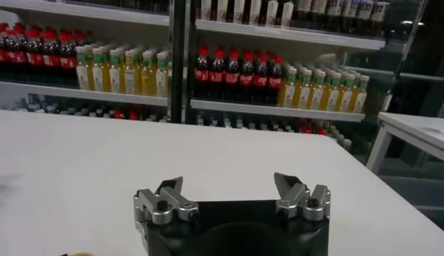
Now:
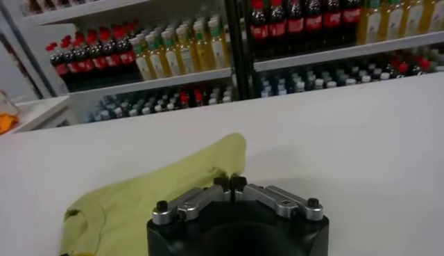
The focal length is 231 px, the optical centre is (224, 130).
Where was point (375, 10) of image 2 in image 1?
[291, 84]
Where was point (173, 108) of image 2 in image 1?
hidden
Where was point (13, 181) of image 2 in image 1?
out of view
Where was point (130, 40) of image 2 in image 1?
[76, 47]
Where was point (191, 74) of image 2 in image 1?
[130, 94]
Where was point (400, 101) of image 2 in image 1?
[281, 147]
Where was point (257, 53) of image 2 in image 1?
[195, 92]
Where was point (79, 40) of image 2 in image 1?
[17, 30]
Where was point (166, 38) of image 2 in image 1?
[113, 56]
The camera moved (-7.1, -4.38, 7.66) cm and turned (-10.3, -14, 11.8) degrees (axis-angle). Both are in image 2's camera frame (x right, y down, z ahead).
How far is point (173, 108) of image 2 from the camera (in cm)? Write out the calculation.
In image 1: hidden, so can't triangulate
Depth: about 117.0 cm
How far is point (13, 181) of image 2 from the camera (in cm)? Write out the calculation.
In image 1: out of view, so can't triangulate
Depth: about 46.2 cm
